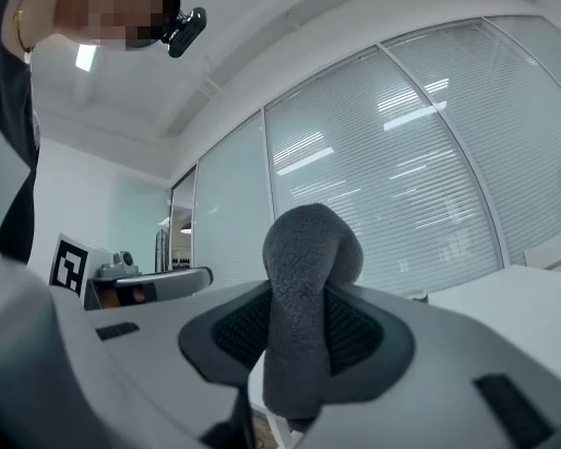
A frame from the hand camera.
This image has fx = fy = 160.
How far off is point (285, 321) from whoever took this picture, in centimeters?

Roughly 8.2 centimeters

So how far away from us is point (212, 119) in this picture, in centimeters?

Roughly 174.8 centimeters

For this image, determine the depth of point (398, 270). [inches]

Roughly 23.0 inches

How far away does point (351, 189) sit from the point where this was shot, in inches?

Roughly 28.8 inches

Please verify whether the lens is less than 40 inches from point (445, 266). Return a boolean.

True

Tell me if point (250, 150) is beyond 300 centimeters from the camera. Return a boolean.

False

